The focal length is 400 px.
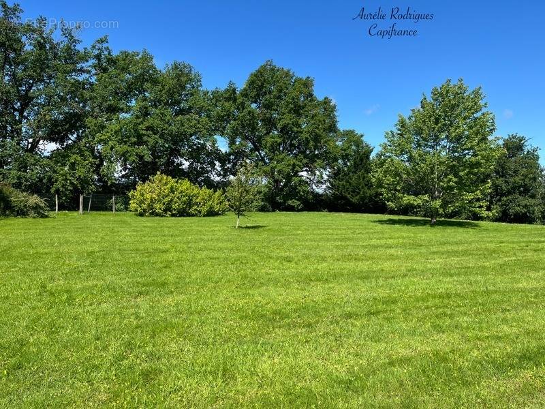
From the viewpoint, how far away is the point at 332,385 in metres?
3.28

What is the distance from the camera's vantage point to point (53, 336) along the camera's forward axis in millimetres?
4258

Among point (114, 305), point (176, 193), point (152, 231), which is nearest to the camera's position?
point (114, 305)

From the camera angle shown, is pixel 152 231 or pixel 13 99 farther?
pixel 13 99

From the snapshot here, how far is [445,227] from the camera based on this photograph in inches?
758

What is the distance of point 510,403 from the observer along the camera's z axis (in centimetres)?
298

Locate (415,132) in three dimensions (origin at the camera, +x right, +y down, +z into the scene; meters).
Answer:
(7.31, -3.66, 20.48)

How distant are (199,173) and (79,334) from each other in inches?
1281

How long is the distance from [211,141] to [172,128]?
182 inches

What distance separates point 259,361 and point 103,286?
3723 mm

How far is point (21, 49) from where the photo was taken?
93.5 feet

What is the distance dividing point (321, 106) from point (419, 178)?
2189 cm

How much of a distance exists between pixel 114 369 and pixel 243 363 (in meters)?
1.14

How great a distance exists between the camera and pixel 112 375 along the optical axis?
341 centimetres

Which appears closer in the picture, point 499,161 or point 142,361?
point 142,361

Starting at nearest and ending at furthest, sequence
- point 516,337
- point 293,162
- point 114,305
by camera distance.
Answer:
1. point 516,337
2. point 114,305
3. point 293,162

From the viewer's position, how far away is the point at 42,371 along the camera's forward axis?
3.47m

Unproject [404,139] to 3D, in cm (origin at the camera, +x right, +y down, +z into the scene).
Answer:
(671, -331, 2047)

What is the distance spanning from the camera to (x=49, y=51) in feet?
97.9

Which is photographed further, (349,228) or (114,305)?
(349,228)

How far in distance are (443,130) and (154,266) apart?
16579 mm

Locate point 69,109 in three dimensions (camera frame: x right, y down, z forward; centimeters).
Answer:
(-1512, -707, 2989)

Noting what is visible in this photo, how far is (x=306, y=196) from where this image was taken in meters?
37.6
